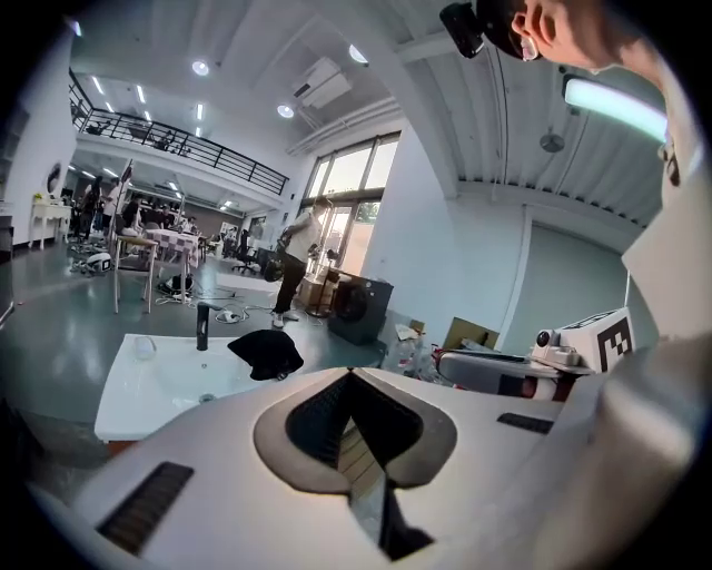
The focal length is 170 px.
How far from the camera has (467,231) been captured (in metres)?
2.060

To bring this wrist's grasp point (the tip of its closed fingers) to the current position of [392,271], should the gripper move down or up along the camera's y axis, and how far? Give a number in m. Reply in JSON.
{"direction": "up", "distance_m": 0.284}

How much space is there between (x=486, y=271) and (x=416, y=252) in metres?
1.051

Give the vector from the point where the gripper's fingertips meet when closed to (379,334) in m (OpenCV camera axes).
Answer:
(0.389, 0.710, 2.400)

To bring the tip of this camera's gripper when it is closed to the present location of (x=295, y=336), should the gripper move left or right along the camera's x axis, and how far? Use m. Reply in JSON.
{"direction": "left", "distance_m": 0.697}

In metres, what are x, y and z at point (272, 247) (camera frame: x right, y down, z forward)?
(-2.957, -1.348, 5.640)

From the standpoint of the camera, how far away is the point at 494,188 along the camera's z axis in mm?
1667

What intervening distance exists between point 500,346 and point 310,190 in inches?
251.98

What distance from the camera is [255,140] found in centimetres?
436.3

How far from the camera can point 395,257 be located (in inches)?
107.23

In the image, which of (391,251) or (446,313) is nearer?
(446,313)

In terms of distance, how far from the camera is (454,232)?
2177 millimetres

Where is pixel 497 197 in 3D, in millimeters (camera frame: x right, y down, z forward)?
(1984, -1209, 1745)

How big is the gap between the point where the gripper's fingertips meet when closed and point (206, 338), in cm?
69.0

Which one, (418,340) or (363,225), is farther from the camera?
(363,225)

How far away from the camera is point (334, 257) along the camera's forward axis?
2.715 meters

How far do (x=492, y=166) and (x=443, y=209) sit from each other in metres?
0.937

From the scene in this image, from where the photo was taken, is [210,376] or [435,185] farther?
[435,185]

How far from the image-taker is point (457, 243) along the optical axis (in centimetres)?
213.9

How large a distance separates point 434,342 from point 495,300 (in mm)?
1001

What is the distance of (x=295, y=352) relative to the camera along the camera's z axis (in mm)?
606

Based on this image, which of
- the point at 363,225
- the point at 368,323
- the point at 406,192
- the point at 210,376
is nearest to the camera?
the point at 210,376

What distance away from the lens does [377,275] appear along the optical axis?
288.8 cm

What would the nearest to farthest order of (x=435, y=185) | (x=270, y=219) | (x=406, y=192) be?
(x=435, y=185), (x=406, y=192), (x=270, y=219)

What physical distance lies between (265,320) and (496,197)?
11.597 ft

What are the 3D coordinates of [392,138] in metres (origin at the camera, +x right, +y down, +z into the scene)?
(0.970, -3.736, 3.430)

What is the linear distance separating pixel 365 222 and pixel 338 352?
9.424 ft
